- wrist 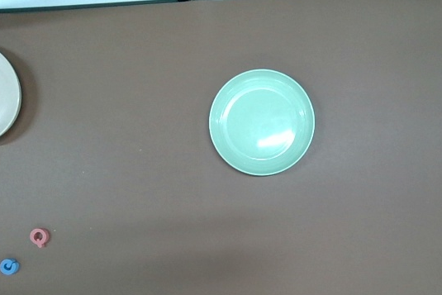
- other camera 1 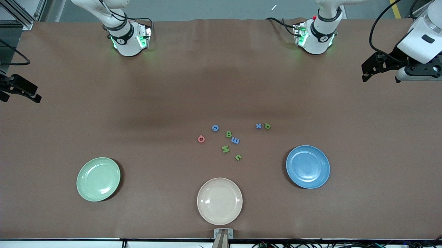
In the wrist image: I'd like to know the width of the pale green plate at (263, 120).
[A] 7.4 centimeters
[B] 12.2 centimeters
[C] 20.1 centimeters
C
